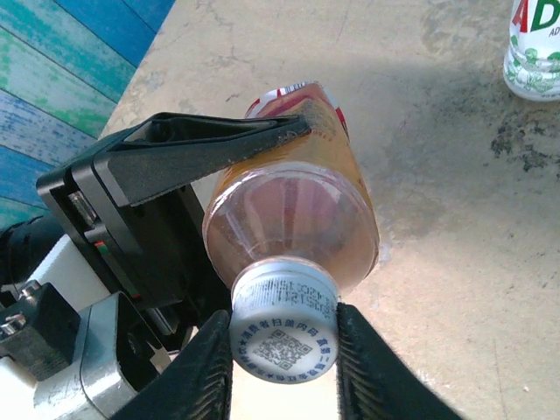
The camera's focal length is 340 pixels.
<question>Calling sorted(objects, key=lambda o: o.y) on pixel coordinates with y pointing down, which is last, the white cap located at (283, 325) or the bottle located at (290, 234)?</question>
<answer>the white cap</answer>
<question>If the items were numbered upward starting from the bottom of the picture, which of the bottle located at (290, 234) or the white cap located at (283, 325) gets the smaller number?</question>
<answer>the white cap</answer>
